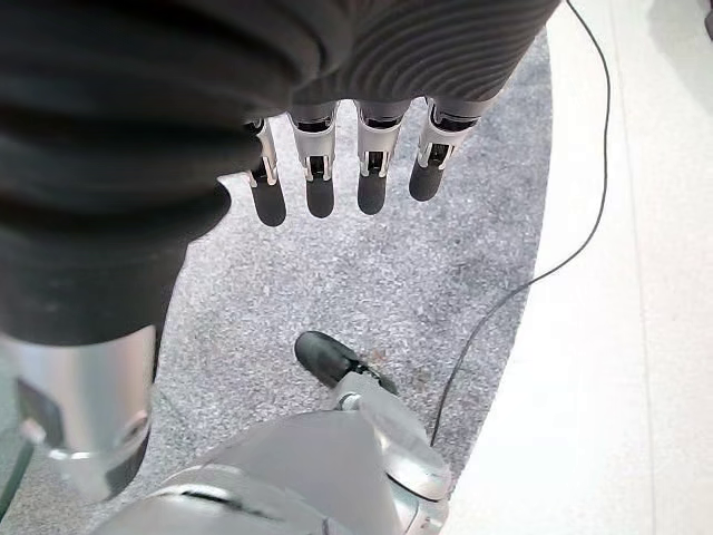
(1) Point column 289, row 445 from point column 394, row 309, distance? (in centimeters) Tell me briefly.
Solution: It's about 52.0 cm.
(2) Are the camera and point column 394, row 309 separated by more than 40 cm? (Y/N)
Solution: Y
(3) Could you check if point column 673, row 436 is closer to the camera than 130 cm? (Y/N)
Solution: Y
